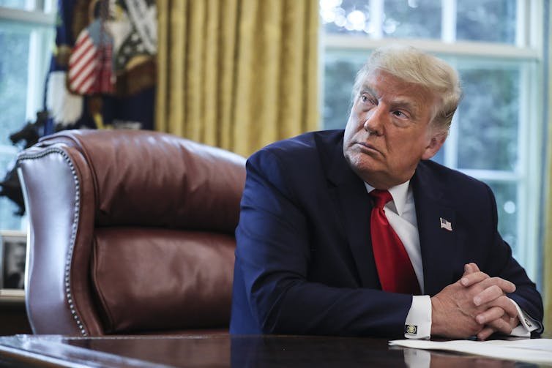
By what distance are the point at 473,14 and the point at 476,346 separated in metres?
3.60

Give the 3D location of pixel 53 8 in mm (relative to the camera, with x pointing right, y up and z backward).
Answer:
(-1104, 870, -3816)

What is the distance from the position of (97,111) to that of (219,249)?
4.51ft

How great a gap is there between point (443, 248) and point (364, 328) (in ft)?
1.48

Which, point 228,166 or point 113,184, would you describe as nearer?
point 113,184

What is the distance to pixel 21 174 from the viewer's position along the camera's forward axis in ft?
7.12

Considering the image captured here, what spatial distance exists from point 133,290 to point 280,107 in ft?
6.33

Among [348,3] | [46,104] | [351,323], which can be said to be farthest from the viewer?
[348,3]

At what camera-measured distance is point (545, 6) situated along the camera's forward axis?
14.4 feet

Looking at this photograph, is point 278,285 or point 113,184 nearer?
point 278,285

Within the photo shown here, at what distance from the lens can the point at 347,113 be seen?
173 inches

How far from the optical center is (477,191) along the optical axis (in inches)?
84.4

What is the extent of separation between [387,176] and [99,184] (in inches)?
30.5

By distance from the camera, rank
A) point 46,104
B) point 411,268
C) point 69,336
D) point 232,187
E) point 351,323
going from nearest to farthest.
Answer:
1. point 69,336
2. point 351,323
3. point 411,268
4. point 232,187
5. point 46,104

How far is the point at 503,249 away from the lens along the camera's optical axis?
2.08 meters

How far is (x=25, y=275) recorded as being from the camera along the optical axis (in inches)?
83.1

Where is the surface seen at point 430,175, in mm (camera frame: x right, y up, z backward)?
(432, 25, -2150)

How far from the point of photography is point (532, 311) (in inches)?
70.7

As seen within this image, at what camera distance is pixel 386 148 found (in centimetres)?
191

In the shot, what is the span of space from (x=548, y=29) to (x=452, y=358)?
3.67 metres

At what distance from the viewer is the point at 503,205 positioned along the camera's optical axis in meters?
4.54

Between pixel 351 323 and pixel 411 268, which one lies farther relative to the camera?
pixel 411 268

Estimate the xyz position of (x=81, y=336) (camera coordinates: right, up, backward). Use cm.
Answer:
(-27, -22, -109)
